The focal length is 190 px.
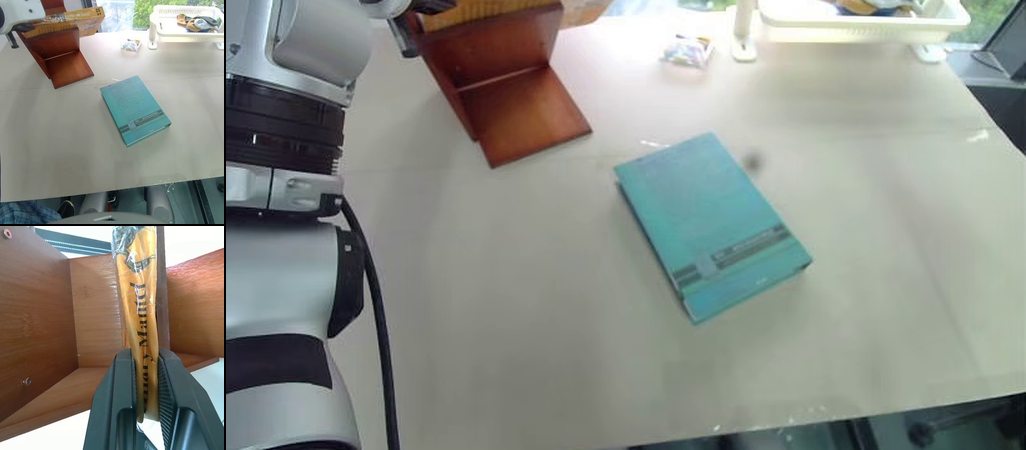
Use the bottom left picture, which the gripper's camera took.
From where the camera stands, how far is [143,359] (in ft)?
0.261

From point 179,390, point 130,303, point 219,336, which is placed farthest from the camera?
point 219,336

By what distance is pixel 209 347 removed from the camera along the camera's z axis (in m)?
0.295

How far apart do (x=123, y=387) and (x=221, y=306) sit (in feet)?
0.899

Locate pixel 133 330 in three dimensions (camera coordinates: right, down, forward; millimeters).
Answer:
(10, -3, 81)

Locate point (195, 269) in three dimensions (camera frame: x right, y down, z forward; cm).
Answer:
(14.1, -11.6, 30.0)

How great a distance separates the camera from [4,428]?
127mm

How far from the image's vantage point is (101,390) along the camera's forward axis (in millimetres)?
69

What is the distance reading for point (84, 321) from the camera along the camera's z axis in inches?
11.12

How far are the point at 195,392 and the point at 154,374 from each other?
19 millimetres

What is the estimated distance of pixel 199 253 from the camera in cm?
29.4

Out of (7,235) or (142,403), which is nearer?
(142,403)

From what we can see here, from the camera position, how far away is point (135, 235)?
0.086 metres

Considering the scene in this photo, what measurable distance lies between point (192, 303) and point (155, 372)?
0.906ft

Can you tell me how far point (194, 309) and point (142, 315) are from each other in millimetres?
270

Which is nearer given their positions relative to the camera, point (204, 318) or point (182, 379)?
point (182, 379)

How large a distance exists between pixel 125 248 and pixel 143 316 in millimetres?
35

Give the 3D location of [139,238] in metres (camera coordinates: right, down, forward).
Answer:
(0.013, -0.047, 0.085)

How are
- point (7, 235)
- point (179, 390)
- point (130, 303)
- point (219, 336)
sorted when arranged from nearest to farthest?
point (179, 390), point (130, 303), point (7, 235), point (219, 336)

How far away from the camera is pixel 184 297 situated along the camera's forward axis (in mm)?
323

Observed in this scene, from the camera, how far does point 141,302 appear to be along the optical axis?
8.1cm

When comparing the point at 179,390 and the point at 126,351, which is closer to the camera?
the point at 179,390
